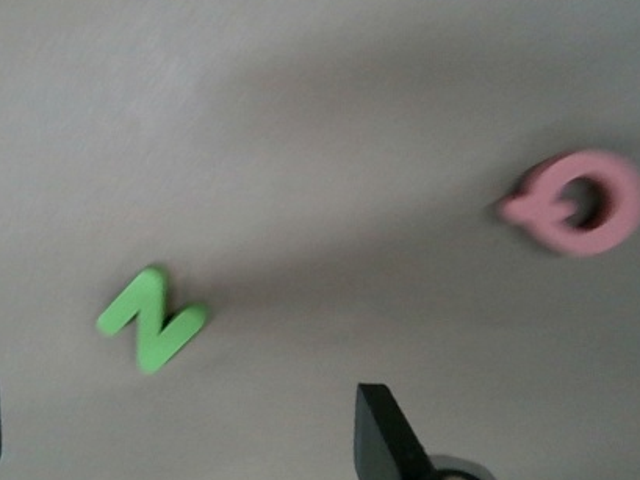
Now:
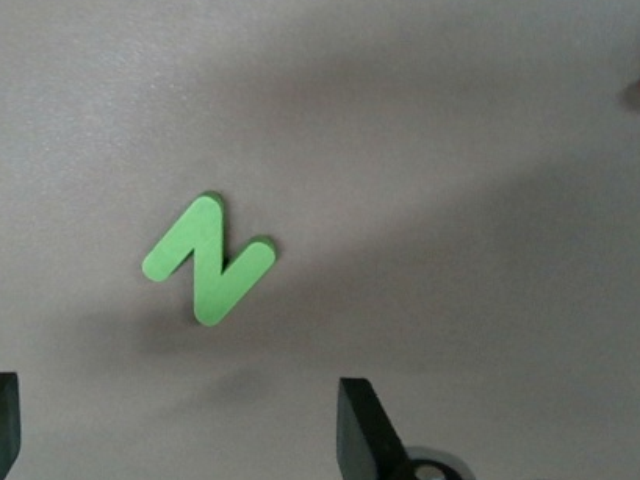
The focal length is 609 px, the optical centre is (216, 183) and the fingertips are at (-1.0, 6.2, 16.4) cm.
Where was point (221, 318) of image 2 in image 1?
[158, 367]
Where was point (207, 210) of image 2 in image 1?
[151, 280]
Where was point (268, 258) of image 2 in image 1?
[198, 322]
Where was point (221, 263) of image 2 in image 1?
[160, 323]
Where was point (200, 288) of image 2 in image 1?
[142, 343]
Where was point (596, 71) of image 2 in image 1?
[464, 190]
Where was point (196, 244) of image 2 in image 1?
[140, 308]
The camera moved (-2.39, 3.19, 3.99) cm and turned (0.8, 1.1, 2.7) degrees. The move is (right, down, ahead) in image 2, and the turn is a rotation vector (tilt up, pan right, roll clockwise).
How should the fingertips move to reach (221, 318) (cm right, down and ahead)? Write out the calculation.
Match in image 1: (158, 367)
Lens distortion: small
Without the rotation = (158, 367) rotated by (-0.8, -1.1, -2.7) degrees = (155, 379)
Parallax in x = 155 - 221 = -66 px
Pixels from centre = 155 - 216 = -61 px
Depth = (focal length * move right - pixels from centre * move ahead) / parallax = (609 * (-2.39) - (-61) * 3.99) / (-66) = (-1455.51 - (-243.39)) / (-66) = -1212.12 / (-66) = 18.4 cm
Right of the camera = (x - centre x) * depth / focal length = (221 - 216) * 18.4 / 609 = 0.2 cm
Down from the camera = (y - centre y) * depth / focal length = (318 - 183) * 18.4 / 609 = 4.1 cm
From the fingertips = (right, down, depth) - fingertips = (0.2, 4.1, 18.4) - (-1.0, 6.2, 16.4) = (1.2, -2.1, 2.0) cm
Between the fingers? no
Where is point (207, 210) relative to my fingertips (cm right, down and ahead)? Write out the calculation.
Match in image 1: (151, 280)
Lens distortion: small
Without the rotation = (151, 280) rotated by (-0.8, -1.1, -2.7) degrees = (144, 292)
Parallax in y = 292 - 210 = 82 px
Pixels from centre = 292 - 183 = 109 px
Depth = (focal length * move down - pixels from centre * move ahead) / parallax = (609 * 3.19 - 109 * 3.99) / 82 = (1942.71 - 434.91) / 82 = 1507.8 / 82 = 18.4 cm
Right of the camera = (x - centre x) * depth / focal length = (207 - 216) * 18.4 / 609 = -0.3 cm
Down from the camera = (y - centre y) * depth / focal length = (210 - 183) * 18.4 / 609 = 0.8 cm
From the fingertips = (right, down, depth) - fingertips = (-0.3, 0.8, 18.4) - (-1.0, 6.2, 16.4) = (0.7, -5.4, 2.0) cm
Between the fingers? no
